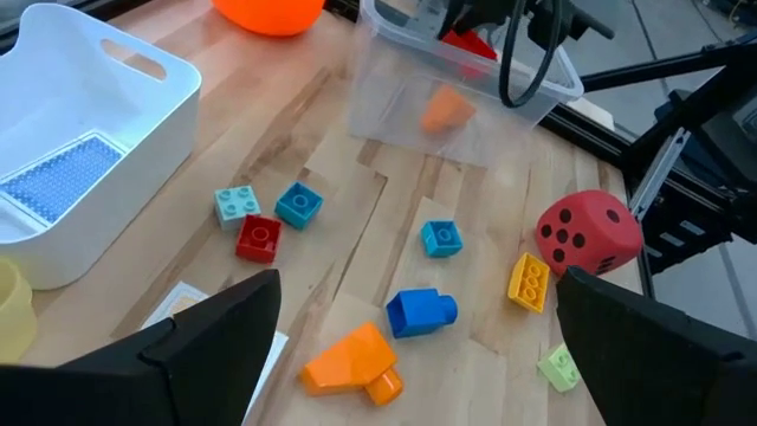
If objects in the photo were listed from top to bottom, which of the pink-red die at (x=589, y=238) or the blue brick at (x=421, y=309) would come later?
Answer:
the blue brick
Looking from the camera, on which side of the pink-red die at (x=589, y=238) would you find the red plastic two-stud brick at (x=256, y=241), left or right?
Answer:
left
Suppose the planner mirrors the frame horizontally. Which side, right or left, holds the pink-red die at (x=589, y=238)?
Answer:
left
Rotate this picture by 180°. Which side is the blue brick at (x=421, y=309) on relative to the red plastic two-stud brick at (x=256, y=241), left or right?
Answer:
left
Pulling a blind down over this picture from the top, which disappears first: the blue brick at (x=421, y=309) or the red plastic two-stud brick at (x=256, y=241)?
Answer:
the red plastic two-stud brick
